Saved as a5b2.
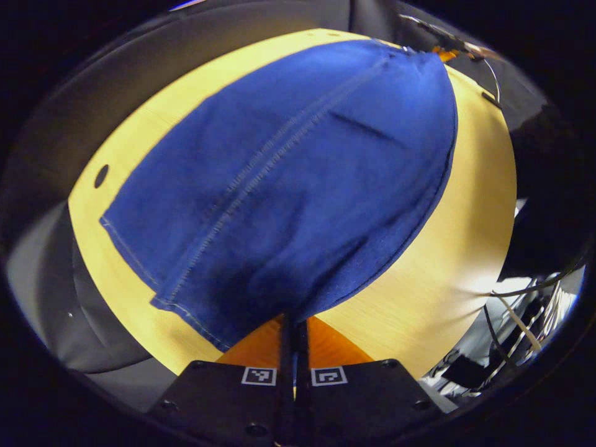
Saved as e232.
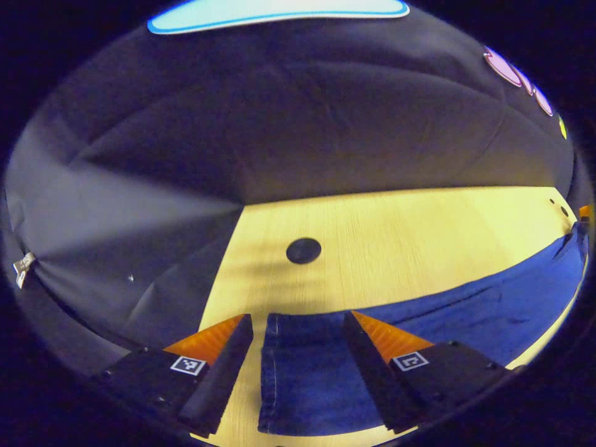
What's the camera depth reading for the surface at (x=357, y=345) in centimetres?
10.5 cm

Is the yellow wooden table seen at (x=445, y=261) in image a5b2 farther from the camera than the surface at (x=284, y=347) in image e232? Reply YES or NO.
NO

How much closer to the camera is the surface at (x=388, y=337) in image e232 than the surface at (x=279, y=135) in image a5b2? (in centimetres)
8.8 cm

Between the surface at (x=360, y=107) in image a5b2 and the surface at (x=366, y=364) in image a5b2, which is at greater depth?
The surface at (x=360, y=107) in image a5b2

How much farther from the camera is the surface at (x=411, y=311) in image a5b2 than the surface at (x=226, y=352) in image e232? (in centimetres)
7.1 cm

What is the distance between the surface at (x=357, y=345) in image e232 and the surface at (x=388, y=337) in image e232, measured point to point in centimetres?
2.3 cm

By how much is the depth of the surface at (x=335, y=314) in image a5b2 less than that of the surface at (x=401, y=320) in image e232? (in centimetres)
2.8 cm

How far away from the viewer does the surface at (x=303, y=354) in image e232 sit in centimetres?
18.4 cm

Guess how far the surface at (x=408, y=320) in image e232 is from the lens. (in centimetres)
19.1 cm

